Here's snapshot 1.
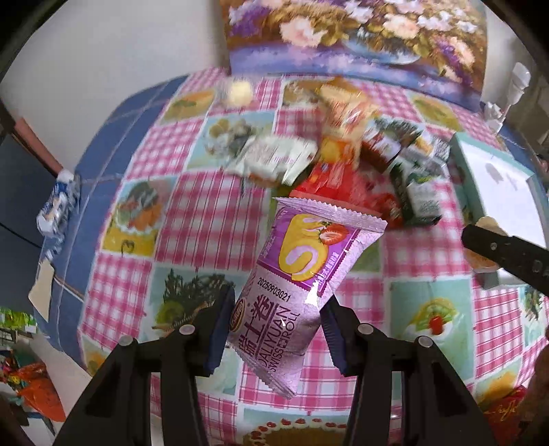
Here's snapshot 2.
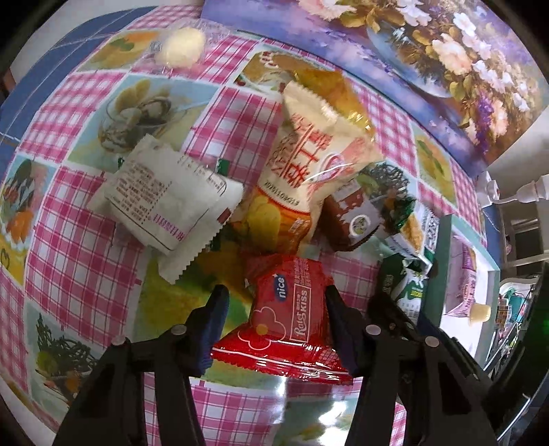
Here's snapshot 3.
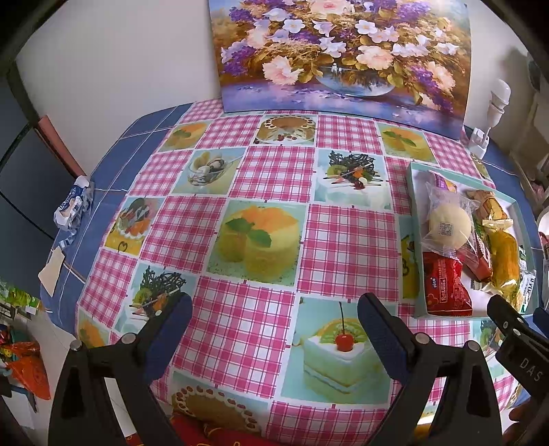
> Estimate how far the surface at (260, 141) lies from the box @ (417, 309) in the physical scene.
37.0 centimetres
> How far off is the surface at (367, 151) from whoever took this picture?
32.4 centimetres
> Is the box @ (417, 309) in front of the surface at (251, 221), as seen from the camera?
yes
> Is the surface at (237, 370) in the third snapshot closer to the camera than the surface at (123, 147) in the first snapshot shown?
yes
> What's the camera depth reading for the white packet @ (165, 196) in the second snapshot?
9.5 centimetres
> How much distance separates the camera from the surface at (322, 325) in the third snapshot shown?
20.9 centimetres
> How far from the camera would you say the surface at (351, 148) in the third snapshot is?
33.2 centimetres
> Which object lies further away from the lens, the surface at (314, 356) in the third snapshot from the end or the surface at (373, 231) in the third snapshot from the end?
the surface at (314, 356) in the third snapshot from the end
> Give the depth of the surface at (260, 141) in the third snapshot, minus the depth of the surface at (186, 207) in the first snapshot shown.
13.4 centimetres
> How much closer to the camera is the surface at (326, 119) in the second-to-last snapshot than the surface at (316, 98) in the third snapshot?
29.1 centimetres
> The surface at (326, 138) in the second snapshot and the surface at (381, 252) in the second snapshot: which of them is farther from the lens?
the surface at (381, 252) in the second snapshot
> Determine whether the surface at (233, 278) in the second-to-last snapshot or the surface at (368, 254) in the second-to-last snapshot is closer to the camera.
the surface at (233, 278) in the second-to-last snapshot
